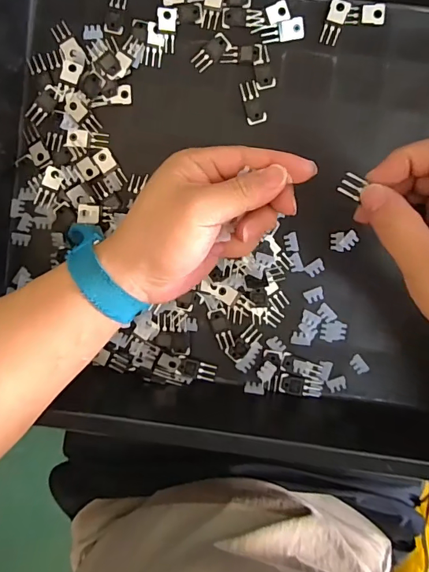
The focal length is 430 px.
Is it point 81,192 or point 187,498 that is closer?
point 81,192

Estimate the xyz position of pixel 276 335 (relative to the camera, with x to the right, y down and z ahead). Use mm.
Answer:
(52, 39, 381)

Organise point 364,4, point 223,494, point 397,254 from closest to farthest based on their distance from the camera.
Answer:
point 397,254 → point 364,4 → point 223,494

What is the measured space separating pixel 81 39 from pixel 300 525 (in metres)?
0.459

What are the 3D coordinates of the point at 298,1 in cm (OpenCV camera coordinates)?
(6.8, -23.1, 31.9)

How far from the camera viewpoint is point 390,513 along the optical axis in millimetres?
513

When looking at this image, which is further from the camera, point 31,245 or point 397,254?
point 31,245

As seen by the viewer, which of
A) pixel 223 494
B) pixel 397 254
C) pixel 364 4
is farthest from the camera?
pixel 223 494

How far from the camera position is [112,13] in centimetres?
32.2

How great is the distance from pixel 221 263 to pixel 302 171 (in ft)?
0.395

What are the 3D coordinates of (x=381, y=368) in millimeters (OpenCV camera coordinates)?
(143, 67, 390)

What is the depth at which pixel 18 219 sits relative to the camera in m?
0.359

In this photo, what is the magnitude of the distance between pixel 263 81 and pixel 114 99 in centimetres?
12.5

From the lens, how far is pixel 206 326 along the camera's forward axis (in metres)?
0.379

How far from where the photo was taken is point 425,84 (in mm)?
327

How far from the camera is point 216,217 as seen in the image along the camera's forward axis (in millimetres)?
244

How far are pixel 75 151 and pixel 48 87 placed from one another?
0.183 feet

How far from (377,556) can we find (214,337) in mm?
329

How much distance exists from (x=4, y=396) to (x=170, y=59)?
0.901ft

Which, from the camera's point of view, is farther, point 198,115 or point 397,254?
point 198,115

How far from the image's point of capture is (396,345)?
38.7 cm

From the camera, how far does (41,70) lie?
1.081 ft

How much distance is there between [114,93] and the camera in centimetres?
33.3
